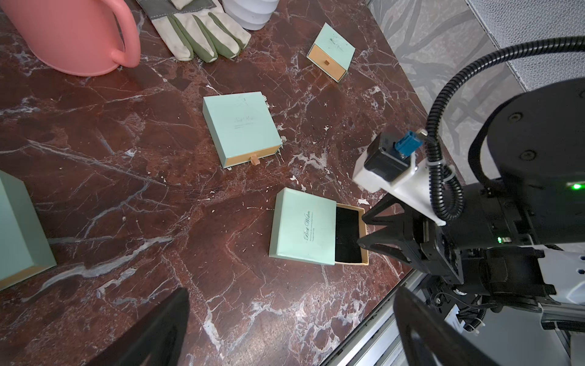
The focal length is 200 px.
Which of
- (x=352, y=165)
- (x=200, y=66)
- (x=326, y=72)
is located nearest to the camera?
(x=200, y=66)

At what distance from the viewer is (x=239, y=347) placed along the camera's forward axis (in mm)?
249

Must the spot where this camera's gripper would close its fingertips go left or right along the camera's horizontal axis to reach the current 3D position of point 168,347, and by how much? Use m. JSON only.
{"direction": "left", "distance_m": 0.049}

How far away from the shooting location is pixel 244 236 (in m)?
0.29

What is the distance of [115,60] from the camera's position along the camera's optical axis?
0.28 meters

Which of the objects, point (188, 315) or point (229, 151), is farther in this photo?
point (229, 151)

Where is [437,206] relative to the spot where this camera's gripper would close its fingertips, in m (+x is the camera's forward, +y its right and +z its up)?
(0.079, 0.124, 0.031)

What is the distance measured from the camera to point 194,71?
33.8 centimetres

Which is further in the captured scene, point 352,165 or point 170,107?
point 352,165

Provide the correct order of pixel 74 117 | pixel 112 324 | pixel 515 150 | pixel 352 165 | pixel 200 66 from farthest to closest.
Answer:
pixel 352 165
pixel 200 66
pixel 74 117
pixel 112 324
pixel 515 150

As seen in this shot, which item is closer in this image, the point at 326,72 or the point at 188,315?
the point at 188,315

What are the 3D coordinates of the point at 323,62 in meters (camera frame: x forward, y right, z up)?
(0.461, 0.074, 0.252)

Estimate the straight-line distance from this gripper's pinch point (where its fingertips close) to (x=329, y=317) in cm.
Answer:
26.0

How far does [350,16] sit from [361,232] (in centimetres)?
60.1

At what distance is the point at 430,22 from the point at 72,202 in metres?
0.89

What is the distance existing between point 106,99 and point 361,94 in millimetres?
496

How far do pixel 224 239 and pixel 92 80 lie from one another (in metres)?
0.26

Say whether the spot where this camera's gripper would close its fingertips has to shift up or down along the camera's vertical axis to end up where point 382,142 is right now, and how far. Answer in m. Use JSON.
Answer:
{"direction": "up", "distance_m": 0.083}

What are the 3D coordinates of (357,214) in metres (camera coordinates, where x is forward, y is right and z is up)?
(0.362, 0.118, -0.053)

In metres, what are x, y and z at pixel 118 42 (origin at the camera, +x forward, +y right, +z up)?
(0.273, -0.231, 0.175)

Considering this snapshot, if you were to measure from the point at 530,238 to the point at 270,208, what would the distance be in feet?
0.90

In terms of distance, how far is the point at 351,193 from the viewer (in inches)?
15.76

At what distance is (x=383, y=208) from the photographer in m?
0.26

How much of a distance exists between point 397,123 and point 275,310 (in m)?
0.51

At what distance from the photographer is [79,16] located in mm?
214

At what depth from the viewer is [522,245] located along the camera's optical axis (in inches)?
6.64

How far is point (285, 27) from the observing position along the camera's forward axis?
468mm
